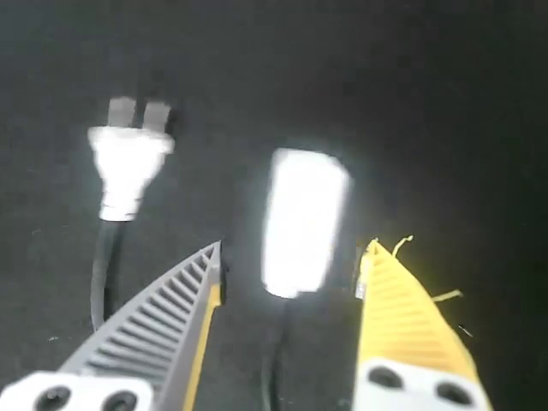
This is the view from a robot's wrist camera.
The distance between the lens and the surface at 162,340 is 87 millimeters.
The distance between the lens and the surface at 139,351 is 84 millimeters.
The distance between the lens and the surface at 370,363 is 77 millimeters.
The distance between the lens and the surface at 406,208 is 163 millimeters.
